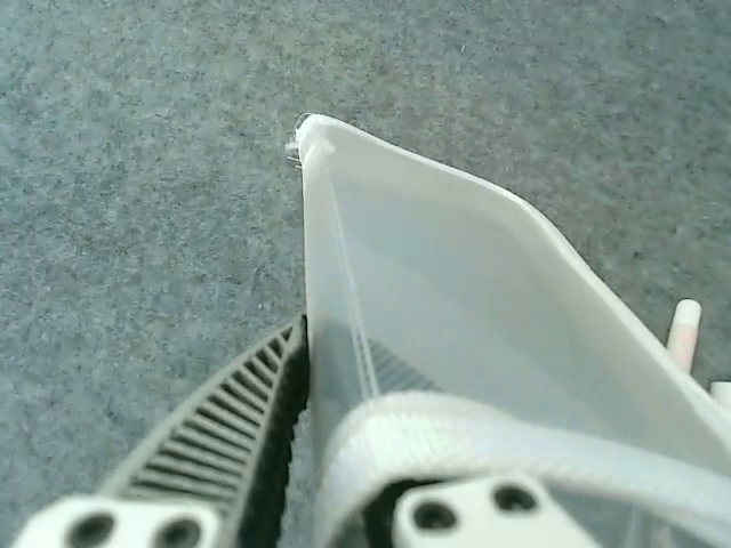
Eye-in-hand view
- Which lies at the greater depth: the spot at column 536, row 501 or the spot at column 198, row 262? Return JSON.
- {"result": "spot at column 198, row 262"}
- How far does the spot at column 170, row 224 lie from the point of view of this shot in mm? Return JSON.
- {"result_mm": 249}
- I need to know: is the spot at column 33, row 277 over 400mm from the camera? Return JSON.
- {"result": false}
